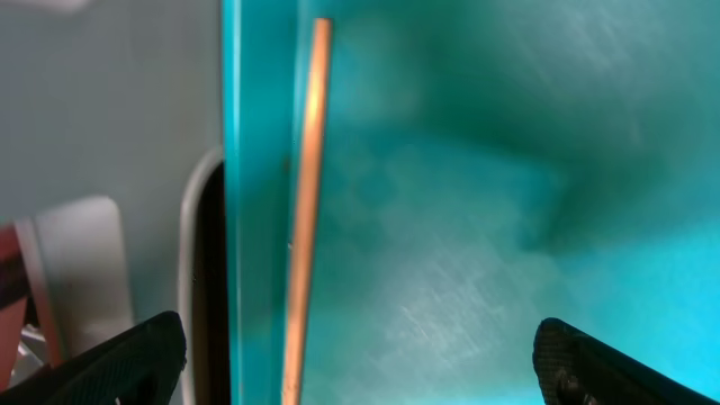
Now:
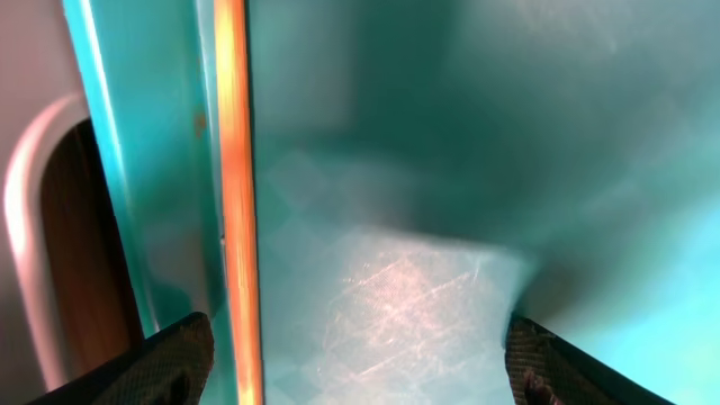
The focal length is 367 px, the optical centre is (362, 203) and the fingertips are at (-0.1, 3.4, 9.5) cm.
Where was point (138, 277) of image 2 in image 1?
[234, 260]
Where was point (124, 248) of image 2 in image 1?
[227, 242]
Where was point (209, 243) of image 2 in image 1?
[279, 250]
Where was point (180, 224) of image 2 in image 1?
[263, 231]
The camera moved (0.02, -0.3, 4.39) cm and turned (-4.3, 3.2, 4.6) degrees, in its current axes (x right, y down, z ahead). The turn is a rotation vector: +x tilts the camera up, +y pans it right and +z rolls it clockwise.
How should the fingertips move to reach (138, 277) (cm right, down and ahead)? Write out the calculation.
In image 1: (234, 260)
Lens distortion: small
Corrected for the turn = (234, 260) rotated by (4.3, -3.2, -4.6) degrees = (216, 244)
Shift in x = 216 − 138 = 78 px
Pixels from centre = 216 − 362 = -146 px
Depth = (focal length × move right − pixels from centre × move ahead) / shift = (367 × 0.02 − (-146) × 4.39) / 78 = (7.34 − (-640.94)) / 78 = 648.28 / 78 = 8.3 cm
Right of the camera = (x − centre x) × depth / focal length = (138 − 362) × 8.3 / 367 = -5.1 cm
Down from the camera = (y − centre y) × depth / focal length = (277 − 203) × 8.3 / 367 = 1.7 cm
From the fingertips = (right, down, depth) − fingertips = (-5.1, 1.7, 8.3) − (-0.1, 3.4, 9.5) = (-5.0, -1.7, -1.2) cm
If I closed now, would that point be between the fingertips? no
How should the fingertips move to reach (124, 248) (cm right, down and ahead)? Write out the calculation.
In image 1: (227, 242)
Lens distortion: small
Corrected for the turn = (227, 242) rotated by (4.3, -3.2, -4.6) degrees = (207, 227)
Shift in x = 207 − 124 = 83 px
Pixels from centre = 207 − 362 = -155 px
Depth = (focal length × move right − pixels from centre × move ahead) / shift = (367 × 0.02 − (-155) × 4.39) / 83 = (7.34 − (-680.45)) / 83 = 687.79 / 83 = 8.3 cm
Right of the camera = (x − centre x) × depth / focal length = (124 − 362) × 8.3 / 367 = -5.4 cm
Down from the camera = (y − centre y) × depth / focal length = (248 − 203) × 8.3 / 367 = 1.0 cm
From the fingertips = (right, down, depth) − fingertips = (-5.4, 1.0, 8.3) − (-0.1, 3.4, 9.5) = (-5.3, -2.4, -1.2) cm
If I closed now, would that point be between the fingertips? no
